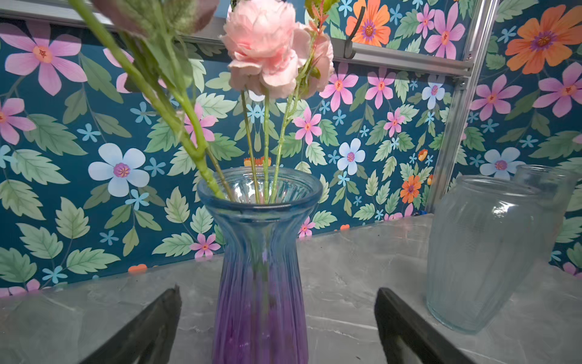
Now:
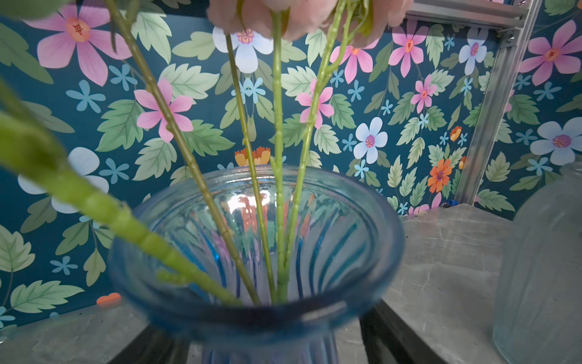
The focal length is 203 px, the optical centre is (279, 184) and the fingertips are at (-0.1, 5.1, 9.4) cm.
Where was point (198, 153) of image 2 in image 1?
[216, 158]
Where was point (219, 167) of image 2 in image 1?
[231, 168]
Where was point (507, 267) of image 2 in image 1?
[433, 252]
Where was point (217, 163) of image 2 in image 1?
[230, 166]
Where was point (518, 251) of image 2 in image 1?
[439, 239]
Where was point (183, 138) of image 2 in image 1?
[206, 146]
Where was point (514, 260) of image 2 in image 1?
[437, 246]
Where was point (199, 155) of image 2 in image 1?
[218, 159]
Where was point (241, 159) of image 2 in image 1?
[248, 164]
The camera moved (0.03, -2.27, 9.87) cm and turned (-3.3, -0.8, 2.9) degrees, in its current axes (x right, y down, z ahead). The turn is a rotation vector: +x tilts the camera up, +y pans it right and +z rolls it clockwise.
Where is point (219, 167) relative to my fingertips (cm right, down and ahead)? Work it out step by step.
In image 1: (231, 168)
Lens distortion: small
Without the rotation = (231, 168) rotated by (3.3, 0.8, -2.9) degrees = (233, 159)
Disparity in x = 233 - 219 = 14 px
Pixels from centre = 233 - 279 = -46 px
Depth = (focal length × move right - pixels from centre × move ahead) / disparity = (203 × 0.03 - (-46) × 9.87) / 14 = (6.09 - (-454.02)) / 14 = 460.11 / 14 = 32.9 cm
Right of the camera ≈ -9.7 cm
Down from the camera ≈ -2.6 cm
From the fingertips = (right, down, depth) - fingertips = (-9.7, -2.6, 32.9) - (-0.1, 5.1, 9.4) = (-9.6, -7.7, 23.5) cm
Would closing now pinch that exact spot? no
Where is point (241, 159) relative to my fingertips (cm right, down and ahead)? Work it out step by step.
In image 1: (248, 164)
Lens distortion: small
Without the rotation = (248, 164) rotated by (3.3, 0.8, -2.9) degrees = (249, 154)
Disparity in x = 249 - 241 = 8 px, too small to triangulate
Depth ≈ 33.9 cm
Right of the camera ≈ -6.4 cm
Down from the camera ≈ -4.0 cm
From the fingertips = (right, down, depth) - fingertips = (-6.4, -4.0, 33.9) - (-0.1, 5.1, 9.4) = (-6.3, -9.1, 24.5) cm
Would closing now pinch that exact spot? no
